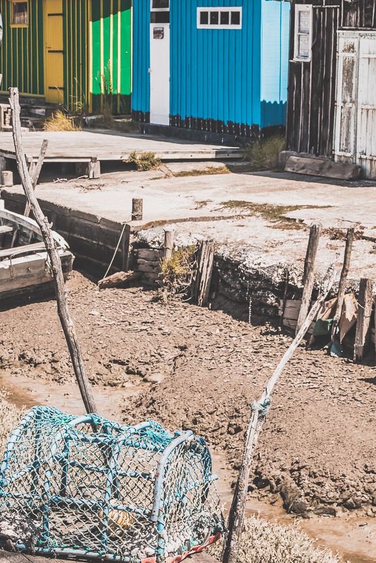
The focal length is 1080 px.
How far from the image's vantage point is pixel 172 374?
11.5 m

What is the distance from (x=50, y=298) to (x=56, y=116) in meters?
11.0

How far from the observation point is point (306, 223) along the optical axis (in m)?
14.1

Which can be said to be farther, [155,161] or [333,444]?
[155,161]

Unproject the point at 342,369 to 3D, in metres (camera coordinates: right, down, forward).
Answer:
(1.49, 0.85, 10.50)

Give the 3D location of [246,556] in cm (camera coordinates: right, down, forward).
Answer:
(37, 171, 682)

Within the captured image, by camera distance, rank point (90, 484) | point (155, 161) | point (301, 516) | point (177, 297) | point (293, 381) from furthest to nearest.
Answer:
1. point (155, 161)
2. point (177, 297)
3. point (293, 381)
4. point (301, 516)
5. point (90, 484)

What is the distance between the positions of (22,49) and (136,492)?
22.5 meters

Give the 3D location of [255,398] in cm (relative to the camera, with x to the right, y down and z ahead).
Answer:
(65, 111, 1037)

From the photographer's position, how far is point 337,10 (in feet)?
58.2

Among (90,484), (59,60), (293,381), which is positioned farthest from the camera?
(59,60)

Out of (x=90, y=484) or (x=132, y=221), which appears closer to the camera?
(x=90, y=484)

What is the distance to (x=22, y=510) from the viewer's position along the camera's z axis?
556cm

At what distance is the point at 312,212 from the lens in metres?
14.8

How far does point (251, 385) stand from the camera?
10598 millimetres

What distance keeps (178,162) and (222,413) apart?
33.1 ft

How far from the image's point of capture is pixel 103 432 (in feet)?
20.2

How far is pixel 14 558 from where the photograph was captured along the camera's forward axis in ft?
17.7

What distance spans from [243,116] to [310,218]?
6.75 metres

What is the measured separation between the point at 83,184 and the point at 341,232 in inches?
242

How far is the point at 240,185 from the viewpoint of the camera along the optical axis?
57.6 ft

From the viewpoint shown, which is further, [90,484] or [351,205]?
[351,205]

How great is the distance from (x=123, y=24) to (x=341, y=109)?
9.16 metres
